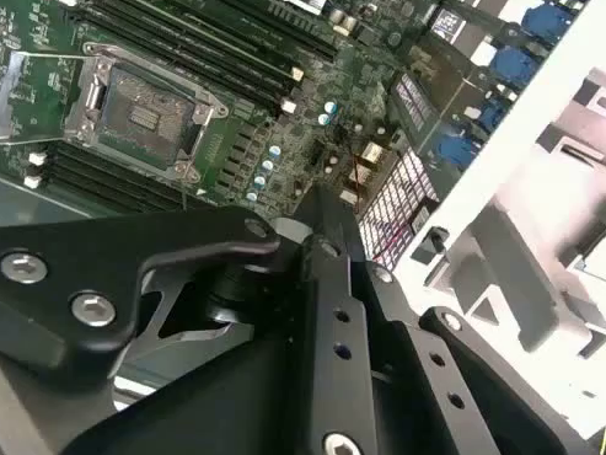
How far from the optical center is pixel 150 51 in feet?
1.043

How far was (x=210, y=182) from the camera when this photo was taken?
36.7 centimetres

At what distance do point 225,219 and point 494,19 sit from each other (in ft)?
0.560

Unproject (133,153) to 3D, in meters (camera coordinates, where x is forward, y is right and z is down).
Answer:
(0.354, -0.124, -0.054)

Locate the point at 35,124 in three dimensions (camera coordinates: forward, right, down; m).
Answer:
(0.346, -0.193, -0.074)

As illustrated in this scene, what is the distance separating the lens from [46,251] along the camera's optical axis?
78mm

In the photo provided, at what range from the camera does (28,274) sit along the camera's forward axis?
7.3 centimetres

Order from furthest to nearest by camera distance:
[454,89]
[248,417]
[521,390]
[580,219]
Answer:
[580,219]
[454,89]
[521,390]
[248,417]

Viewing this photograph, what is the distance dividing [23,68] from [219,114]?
0.445 feet

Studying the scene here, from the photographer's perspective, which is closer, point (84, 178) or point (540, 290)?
point (540, 290)

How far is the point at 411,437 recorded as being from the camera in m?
0.083

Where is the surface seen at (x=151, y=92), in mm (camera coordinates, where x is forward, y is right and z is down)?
(331, -103, -92)

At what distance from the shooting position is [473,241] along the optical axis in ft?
1.329

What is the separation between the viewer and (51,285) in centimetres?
7.3

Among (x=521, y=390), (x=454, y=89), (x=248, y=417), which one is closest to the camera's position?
(x=248, y=417)

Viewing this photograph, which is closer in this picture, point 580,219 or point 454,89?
point 454,89

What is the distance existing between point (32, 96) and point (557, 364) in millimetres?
520

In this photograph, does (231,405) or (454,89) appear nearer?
(231,405)

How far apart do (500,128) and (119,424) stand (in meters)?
0.172

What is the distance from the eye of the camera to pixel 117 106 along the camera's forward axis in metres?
0.335

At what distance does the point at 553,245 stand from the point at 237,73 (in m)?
0.288

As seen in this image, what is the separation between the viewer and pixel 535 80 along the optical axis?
17.8cm

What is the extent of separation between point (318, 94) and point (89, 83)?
0.154 m
